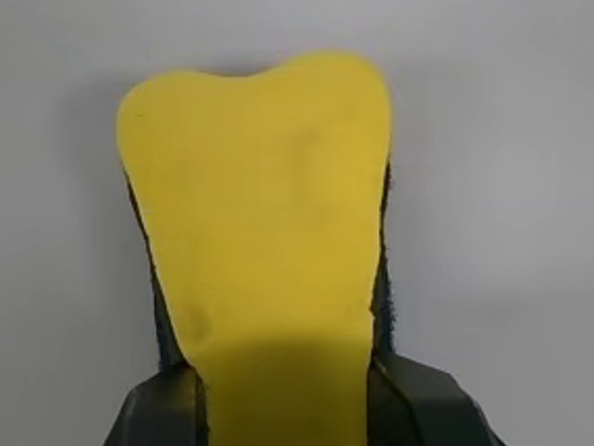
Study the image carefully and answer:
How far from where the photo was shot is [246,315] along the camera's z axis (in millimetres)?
92

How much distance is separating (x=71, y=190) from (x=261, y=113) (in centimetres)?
3.8

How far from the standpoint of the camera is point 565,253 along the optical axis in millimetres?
129

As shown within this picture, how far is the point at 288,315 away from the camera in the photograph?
9.3 centimetres

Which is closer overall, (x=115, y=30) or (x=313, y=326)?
(x=313, y=326)

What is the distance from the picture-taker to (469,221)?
127 mm

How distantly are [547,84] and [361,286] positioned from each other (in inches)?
2.27

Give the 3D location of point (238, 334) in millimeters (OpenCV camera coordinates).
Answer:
(-7, 13, 92)

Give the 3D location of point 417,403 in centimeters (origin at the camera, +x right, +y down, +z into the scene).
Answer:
(1.2, 1.8, 8.0)

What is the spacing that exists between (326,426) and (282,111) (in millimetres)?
38

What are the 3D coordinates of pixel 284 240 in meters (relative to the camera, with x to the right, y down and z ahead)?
(-0.002, 0.002, 0.096)

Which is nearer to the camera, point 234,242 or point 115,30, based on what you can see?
point 234,242

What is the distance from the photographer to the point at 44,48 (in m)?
0.128

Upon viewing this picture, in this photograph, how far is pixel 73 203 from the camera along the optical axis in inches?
4.83

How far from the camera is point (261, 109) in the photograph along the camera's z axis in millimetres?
100

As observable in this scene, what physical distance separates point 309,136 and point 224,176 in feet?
0.038

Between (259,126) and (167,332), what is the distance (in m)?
0.027

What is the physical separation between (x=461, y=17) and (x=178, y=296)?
71mm

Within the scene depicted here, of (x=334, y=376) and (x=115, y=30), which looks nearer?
(x=334, y=376)

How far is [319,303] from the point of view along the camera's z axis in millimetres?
94

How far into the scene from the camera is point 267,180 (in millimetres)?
97
